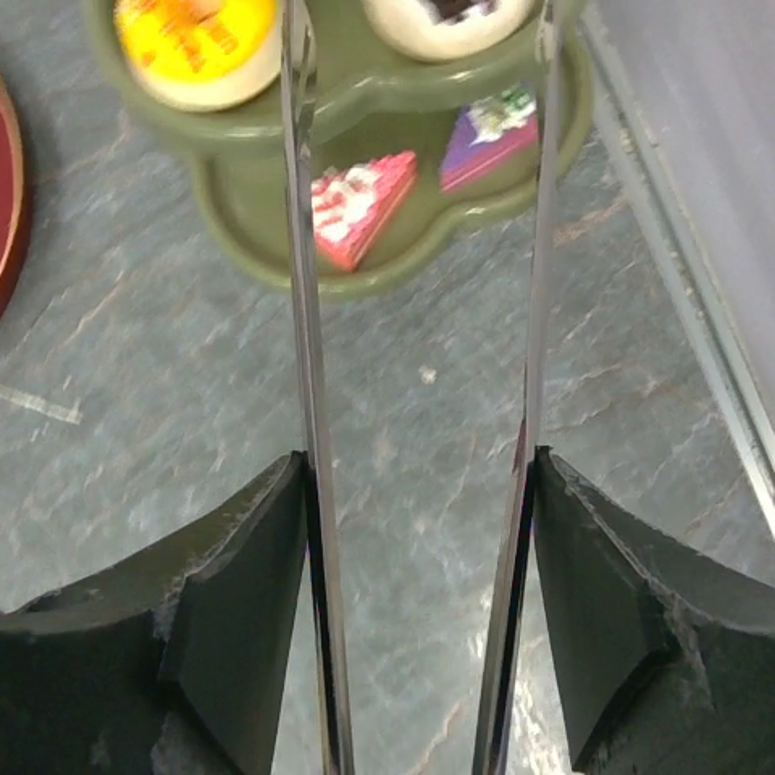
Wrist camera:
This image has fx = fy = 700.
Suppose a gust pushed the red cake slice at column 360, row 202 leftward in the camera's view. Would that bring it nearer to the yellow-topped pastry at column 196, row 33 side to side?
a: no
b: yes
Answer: b
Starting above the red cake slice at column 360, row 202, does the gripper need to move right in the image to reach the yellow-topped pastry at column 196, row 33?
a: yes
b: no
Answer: b
